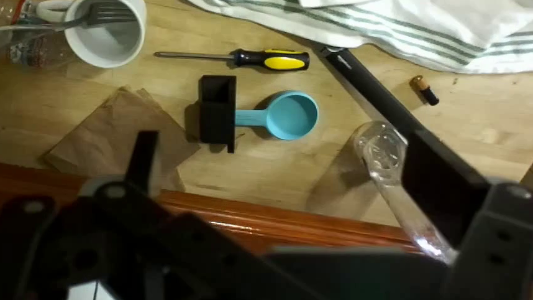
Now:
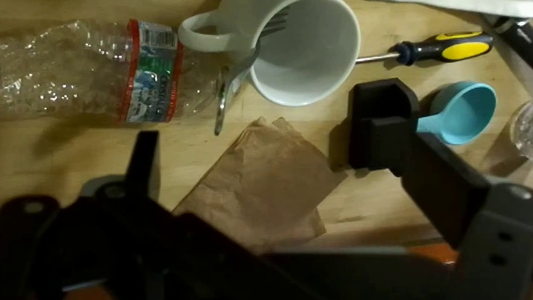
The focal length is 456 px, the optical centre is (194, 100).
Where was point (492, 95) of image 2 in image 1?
[313, 105]
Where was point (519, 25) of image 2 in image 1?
[335, 52]
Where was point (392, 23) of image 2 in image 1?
[230, 33]
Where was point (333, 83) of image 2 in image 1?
[127, 56]
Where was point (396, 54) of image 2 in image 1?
[232, 57]
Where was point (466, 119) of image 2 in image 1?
[298, 122]
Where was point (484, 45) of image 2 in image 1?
[300, 62]
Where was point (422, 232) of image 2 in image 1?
[277, 213]
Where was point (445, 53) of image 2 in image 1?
[266, 62]
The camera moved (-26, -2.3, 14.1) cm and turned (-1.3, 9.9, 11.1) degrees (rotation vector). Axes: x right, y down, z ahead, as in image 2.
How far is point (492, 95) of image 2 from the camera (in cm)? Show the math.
Same point in image 1: (313, 105)
Lens distortion: small
With the camera's turn undone = (313, 105) rotated by (1.3, -9.9, -11.1) degrees = (230, 80)
Disparity in x = 230 - 492 = -262 px
Pixels from centre = 230 - 194 = 36 px
Depth = (focal length * move right - pixels from centre * move ahead) / disparity = (456 * (-26) - 36 * 14.1) / (-262) = (-11856 - 507.6) / (-262) = -12363.6 / (-262) = 47.2 cm
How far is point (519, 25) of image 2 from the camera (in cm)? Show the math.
Same point in image 1: (335, 52)
Lens distortion: small
With the camera's turn undone = (335, 52) rotated by (1.3, -9.9, -11.1) degrees = (241, 25)
Disparity in x = 241 - 519 = -278 px
Pixels from centre = 241 - 194 = 47 px
Depth = (focal length * move right - pixels from centre * move ahead) / disparity = (456 * (-26) - 47 * 14.1) / (-278) = (-11856 - 662.7) / (-278) = -12518.7 / (-278) = 45.0 cm
